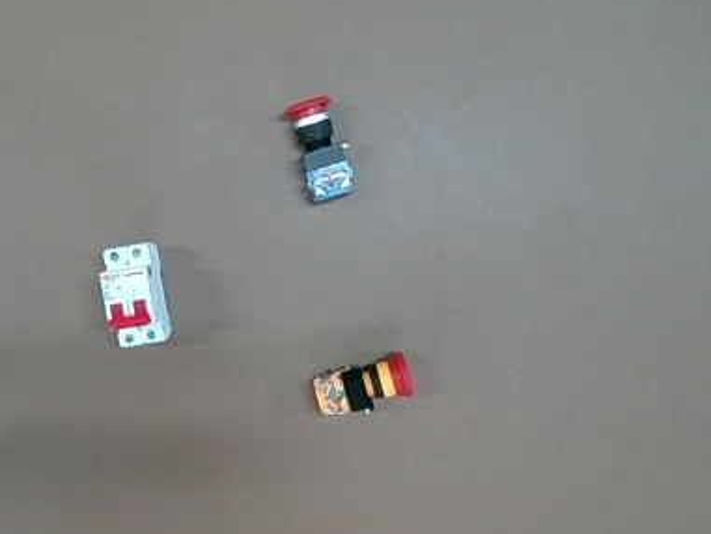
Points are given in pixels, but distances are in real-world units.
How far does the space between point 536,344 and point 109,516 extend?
392 mm

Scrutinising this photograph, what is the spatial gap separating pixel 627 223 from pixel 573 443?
18.8cm

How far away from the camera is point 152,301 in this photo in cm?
52.6

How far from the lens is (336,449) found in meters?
0.61

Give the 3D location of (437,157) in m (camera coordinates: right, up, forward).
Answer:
(0.064, 0.087, 0.605)

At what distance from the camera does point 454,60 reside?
0.60 metres

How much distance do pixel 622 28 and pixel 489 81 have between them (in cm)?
11.2

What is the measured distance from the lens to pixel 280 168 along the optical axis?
59.3cm

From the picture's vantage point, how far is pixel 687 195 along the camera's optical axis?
0.62 m

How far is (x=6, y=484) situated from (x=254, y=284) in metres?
0.28

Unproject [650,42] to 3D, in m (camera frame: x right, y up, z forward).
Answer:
(0.232, 0.177, 0.617)

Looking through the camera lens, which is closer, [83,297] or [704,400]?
[83,297]

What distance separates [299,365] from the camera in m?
0.60

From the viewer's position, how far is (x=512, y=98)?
608 mm

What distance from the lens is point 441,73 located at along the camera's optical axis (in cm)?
60.2

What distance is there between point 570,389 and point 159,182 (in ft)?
1.25

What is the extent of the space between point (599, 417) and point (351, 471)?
0.702 ft

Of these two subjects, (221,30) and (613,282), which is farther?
(613,282)

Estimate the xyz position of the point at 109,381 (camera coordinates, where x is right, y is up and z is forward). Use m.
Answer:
(-0.208, -0.097, 0.585)

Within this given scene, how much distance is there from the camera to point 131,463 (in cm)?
59.0
